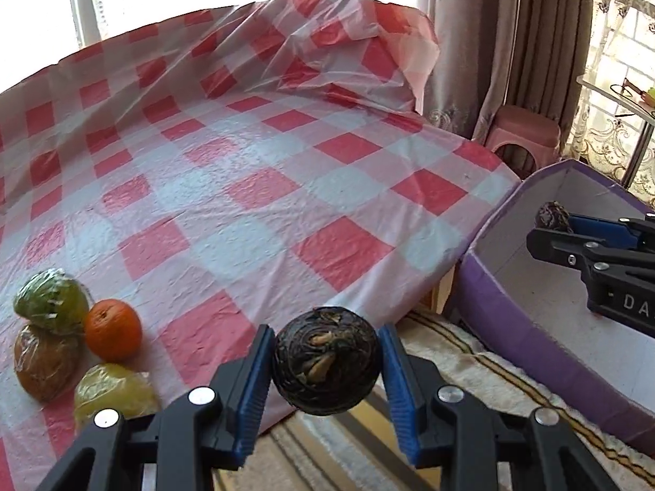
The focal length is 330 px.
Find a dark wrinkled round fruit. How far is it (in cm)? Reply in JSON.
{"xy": [325, 360], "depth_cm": 10.1}
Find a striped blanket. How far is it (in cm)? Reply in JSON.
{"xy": [329, 478], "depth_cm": 12.4}
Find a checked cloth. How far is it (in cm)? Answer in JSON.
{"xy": [234, 200], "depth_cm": 28.7}
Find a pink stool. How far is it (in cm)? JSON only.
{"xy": [525, 131], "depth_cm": 97.6}
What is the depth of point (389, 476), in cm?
12.0
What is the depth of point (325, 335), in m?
0.106
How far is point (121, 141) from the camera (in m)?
0.419
